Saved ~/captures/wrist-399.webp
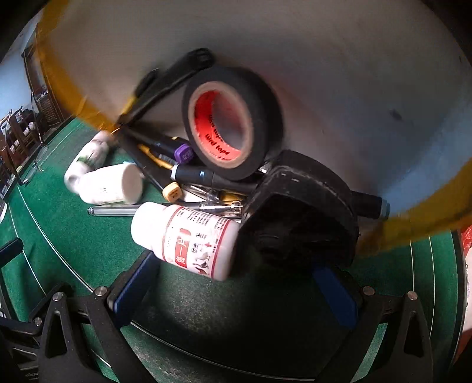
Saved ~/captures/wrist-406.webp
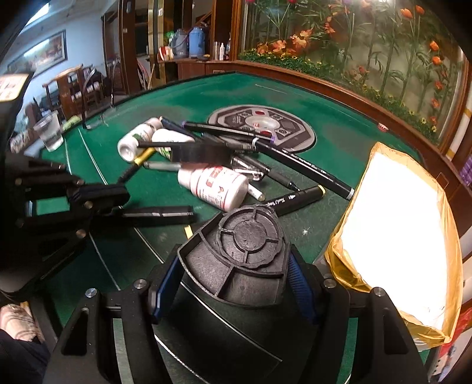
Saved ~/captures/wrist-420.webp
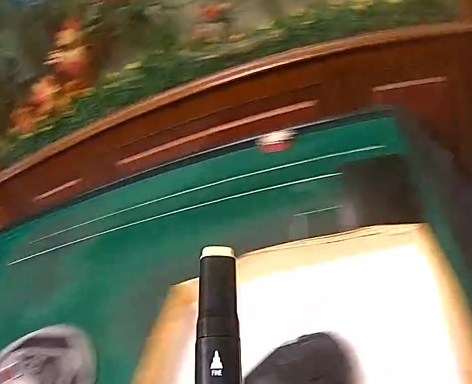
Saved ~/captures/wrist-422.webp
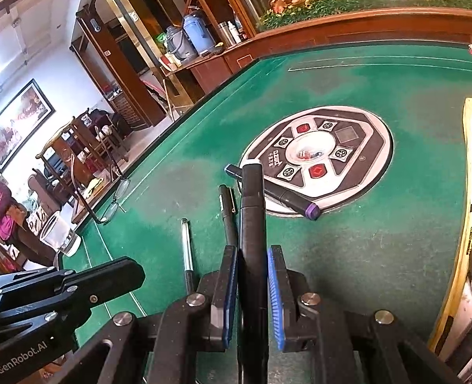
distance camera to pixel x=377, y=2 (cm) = 73.0
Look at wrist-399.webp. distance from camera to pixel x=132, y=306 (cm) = 7.0
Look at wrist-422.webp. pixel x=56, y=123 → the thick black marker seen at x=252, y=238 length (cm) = 533.0
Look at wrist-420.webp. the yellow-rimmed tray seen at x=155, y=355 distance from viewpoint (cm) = 24.0
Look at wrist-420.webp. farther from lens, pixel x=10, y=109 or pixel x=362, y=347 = pixel x=10, y=109
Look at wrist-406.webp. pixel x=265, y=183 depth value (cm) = 20.0
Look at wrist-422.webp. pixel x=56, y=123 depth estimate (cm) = 372.4
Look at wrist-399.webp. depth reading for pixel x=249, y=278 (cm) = 10.6
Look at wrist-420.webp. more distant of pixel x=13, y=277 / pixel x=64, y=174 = pixel x=64, y=174
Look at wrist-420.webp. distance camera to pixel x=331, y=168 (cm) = 44.2
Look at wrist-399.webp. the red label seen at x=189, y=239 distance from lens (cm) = 8.6
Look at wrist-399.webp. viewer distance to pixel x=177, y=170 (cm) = 11.9
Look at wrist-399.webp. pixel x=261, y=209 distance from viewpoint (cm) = 7.2
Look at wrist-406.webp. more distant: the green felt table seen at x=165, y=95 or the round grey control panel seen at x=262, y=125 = green felt table
